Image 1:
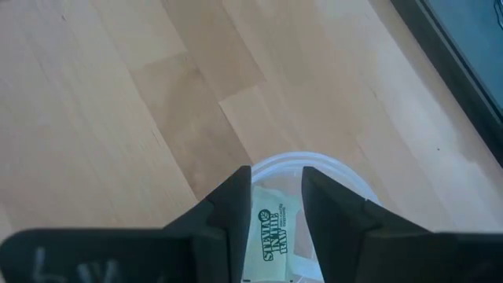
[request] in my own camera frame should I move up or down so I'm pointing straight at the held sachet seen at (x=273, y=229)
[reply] The answer is down.
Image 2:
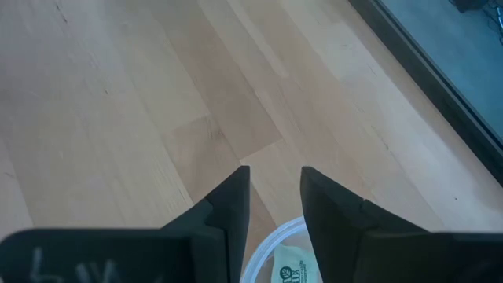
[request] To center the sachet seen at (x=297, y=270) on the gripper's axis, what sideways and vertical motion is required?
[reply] The move is 2.2 centimetres right and 9.6 centimetres down.
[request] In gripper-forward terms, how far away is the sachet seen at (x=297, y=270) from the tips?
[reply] 4.3 centimetres or so.
